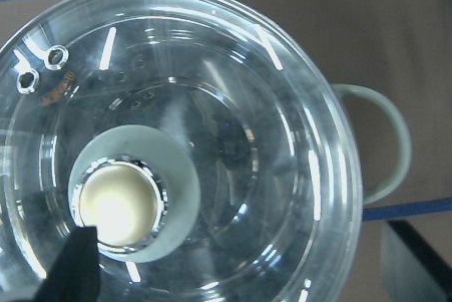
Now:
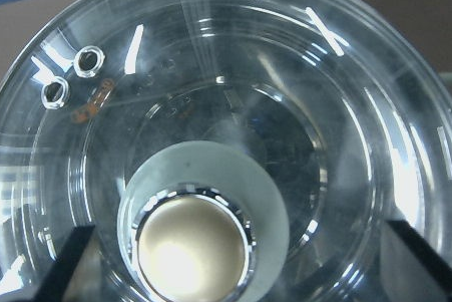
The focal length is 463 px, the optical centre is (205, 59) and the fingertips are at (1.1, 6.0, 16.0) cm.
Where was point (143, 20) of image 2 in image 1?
[104, 27]
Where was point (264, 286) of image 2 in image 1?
[178, 240]
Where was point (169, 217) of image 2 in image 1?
[105, 178]
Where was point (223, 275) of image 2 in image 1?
[141, 224]
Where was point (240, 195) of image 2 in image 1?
[163, 168]
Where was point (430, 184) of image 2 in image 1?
[326, 174]
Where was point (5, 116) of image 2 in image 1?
out of view
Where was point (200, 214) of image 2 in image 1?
[128, 177]
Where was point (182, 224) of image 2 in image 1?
[113, 184]
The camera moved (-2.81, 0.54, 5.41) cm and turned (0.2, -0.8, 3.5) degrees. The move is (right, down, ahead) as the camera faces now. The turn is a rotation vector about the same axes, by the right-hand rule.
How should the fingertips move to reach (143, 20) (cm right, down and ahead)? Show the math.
Match in image 1: (104, 27)
Lens distortion: small
With the camera's turn undone = (104, 27) rotated by (-0.2, 0.8, -3.5) degrees = (109, 35)
Disparity in x = 109 − 143 = -34 px
Pixels from centre = 109 − 205 = -96 px
Depth = (focal length × move right − pixels from centre × move ahead) / disparity = (463 × (-2.81) − (-96) × 5.41) / (-34) = (-1301.03 − (-519.36)) / (-34) = -781.67 / (-34) = 23.0 cm
Right of the camera = (x − centre x) × depth / focal length = (143 − 205) × 23.0 / 463 = -3.1 cm
Down from the camera = (y − centre y) × depth / focal length = (20 − 59) × 23.0 / 463 = -1.9 cm
Offset = (right, down, depth) − fingertips = (-3.1, -1.9, 23.0) − (1.1, 6.0, 16.0) = (-4.2, -7.9, 7.0) cm
Would the fingertips close on that exact spot? no
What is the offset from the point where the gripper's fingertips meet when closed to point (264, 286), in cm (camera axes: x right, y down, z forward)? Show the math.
Match in image 1: (178, 240)
Lens distortion: small
With the camera's turn undone = (178, 240) rotated by (-0.2, 0.8, -3.5) degrees = (196, 243)
Disparity in x = 196 − 264 = -68 px
Pixels from centre = 196 − 205 = -9 px
Depth = (focal length × move right − pixels from centre × move ahead) / disparity = (463 × (-2.81) − (-9) × 5.41) / (-68) = (-1301.03 − (-48.69)) / (-68) = -1252.34 / (-68) = 18.4 cm
Right of the camera = (x − centre x) × depth / focal length = (264 − 205) × 18.4 / 463 = 2.3 cm
Down from the camera = (y − centre y) × depth / focal length = (286 − 59) × 18.4 / 463 = 9.0 cm
Offset = (right, down, depth) − fingertips = (2.3, 9.0, 18.4) − (1.1, 6.0, 16.0) = (1.2, 3.0, 2.4) cm
Would the fingertips close on that exact spot? no
